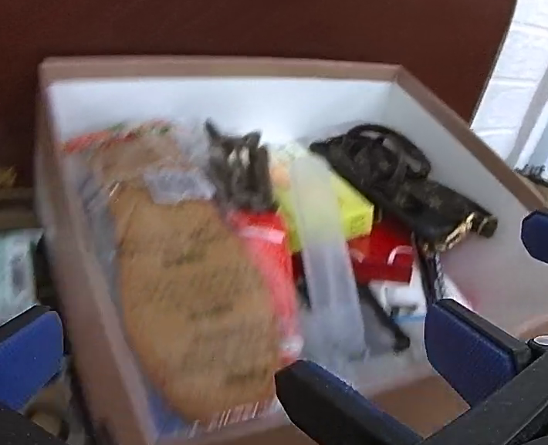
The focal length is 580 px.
How far does the bagged snack at (x=200, y=304) lie from the point of view of this shot (centimeters)? 27.5 cm
How far does the yellow carton at (x=349, y=199) lie from the point of view of this shot (centimeters)? 39.9 cm
How far does the brown cardboard box at (x=222, y=67) lie from the point of view of this shot (centimeters)? 39.7 cm
How far does the black strap at (x=400, y=173) lie from the point of view of this shot (centimeters)? 42.2 cm
How far does the surface at (x=224, y=43) lie from the point of view of this shot (centimeters)? 39.7 cm
